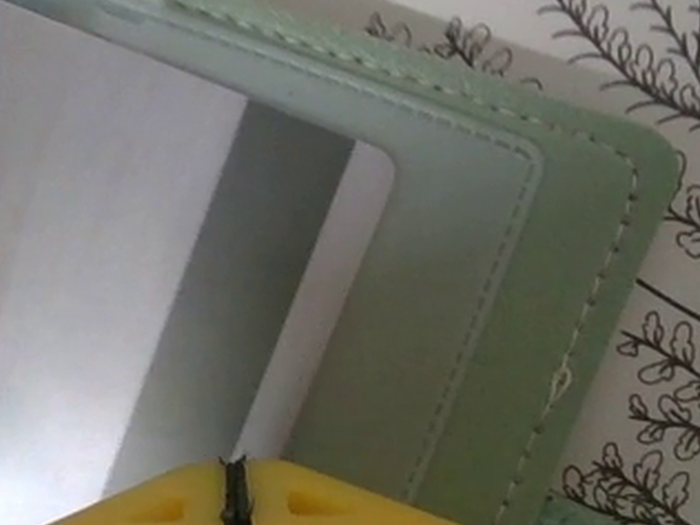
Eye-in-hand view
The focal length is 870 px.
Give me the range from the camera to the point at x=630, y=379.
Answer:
~10.1 centimeters
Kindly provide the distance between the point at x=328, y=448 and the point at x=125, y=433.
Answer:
~2.4 centimeters
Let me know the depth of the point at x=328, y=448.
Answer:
~10.1 centimeters
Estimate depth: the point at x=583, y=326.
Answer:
~9.7 centimeters
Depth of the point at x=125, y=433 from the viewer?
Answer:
~10.2 centimeters
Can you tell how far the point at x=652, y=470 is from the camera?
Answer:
~10.2 centimeters
